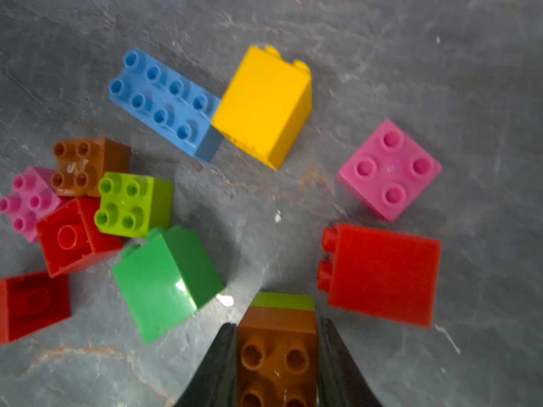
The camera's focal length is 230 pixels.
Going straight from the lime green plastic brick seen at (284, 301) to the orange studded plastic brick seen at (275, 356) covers 0.032 m.
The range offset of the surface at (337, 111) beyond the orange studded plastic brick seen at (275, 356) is 0.041 m.
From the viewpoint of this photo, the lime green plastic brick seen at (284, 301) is 0.116 m away.
